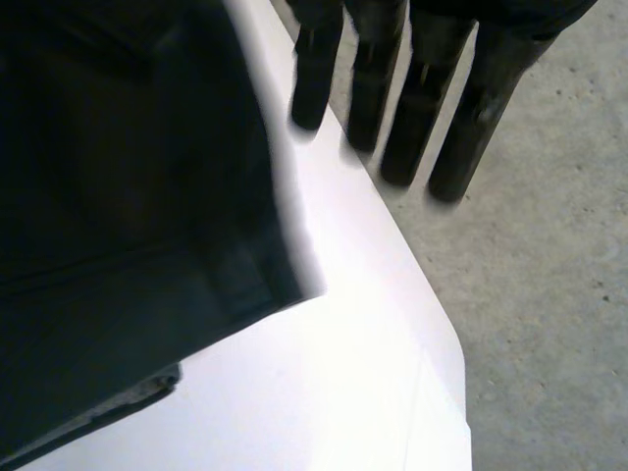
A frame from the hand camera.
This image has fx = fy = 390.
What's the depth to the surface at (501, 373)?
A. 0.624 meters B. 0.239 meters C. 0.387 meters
A. 0.624 meters
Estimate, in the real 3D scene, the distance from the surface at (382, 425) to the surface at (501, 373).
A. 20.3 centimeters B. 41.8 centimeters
B. 41.8 centimeters
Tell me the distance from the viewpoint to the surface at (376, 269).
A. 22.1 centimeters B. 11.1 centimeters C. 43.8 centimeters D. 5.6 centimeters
C. 43.8 centimeters
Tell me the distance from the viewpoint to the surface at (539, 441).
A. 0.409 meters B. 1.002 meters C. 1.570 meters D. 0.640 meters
D. 0.640 meters
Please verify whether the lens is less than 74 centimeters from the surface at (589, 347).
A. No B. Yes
B. Yes
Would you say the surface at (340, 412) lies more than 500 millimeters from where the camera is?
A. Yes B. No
B. No
